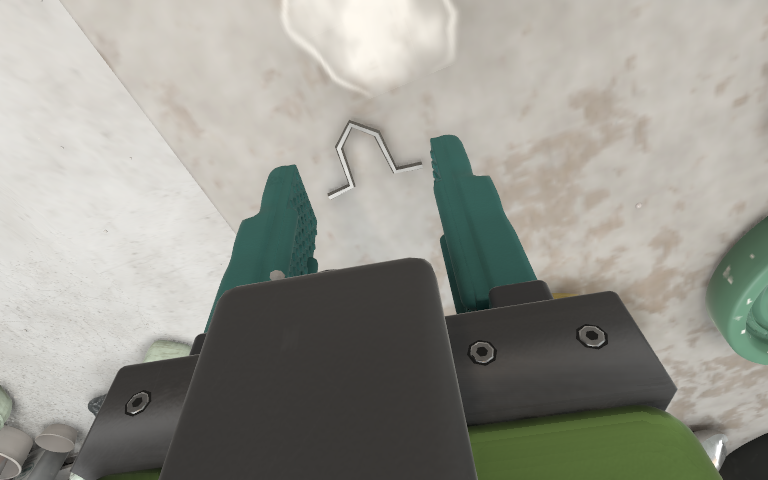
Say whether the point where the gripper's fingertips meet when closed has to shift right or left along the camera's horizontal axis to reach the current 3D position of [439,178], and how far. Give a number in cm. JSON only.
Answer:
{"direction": "right", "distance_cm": 2.3}

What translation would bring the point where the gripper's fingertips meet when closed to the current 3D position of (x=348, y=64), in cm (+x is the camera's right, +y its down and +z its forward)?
(-1.0, -5.6, 2.6)

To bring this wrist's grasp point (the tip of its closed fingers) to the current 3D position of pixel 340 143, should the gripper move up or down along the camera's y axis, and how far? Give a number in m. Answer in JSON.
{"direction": "up", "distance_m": 0.025}

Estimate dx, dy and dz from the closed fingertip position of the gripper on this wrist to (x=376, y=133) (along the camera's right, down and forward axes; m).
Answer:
(0.002, -0.030, 0.042)

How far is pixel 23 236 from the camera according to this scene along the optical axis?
50.03 inches

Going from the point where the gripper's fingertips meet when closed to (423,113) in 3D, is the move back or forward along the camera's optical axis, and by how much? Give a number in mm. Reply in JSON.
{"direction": "forward", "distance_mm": 41}

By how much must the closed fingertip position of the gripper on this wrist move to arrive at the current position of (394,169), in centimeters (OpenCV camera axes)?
(1.1, -1.4, 5.4)

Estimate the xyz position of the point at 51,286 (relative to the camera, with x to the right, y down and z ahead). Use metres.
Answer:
(-1.128, 0.158, 1.393)

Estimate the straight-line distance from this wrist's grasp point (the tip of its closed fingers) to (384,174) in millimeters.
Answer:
61

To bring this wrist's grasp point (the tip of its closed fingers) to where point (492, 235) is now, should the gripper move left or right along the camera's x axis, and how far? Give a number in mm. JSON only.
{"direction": "right", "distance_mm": 32}

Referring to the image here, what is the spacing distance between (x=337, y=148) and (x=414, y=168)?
0.040 metres

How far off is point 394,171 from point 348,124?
0.110ft

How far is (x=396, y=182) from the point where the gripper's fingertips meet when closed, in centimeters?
6.4

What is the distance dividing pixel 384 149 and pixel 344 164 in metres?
0.022

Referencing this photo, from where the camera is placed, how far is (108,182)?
1174mm

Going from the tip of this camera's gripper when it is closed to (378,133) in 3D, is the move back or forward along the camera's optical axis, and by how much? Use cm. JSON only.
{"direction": "forward", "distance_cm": 4.2}

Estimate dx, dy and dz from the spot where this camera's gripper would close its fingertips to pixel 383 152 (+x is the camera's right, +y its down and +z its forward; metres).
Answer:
(0.005, -0.022, 0.048)

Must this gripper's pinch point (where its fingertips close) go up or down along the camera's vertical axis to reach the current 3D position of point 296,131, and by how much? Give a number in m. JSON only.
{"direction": "up", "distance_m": 0.031}

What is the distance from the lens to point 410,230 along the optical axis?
0.238 metres

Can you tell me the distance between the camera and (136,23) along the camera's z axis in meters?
0.171
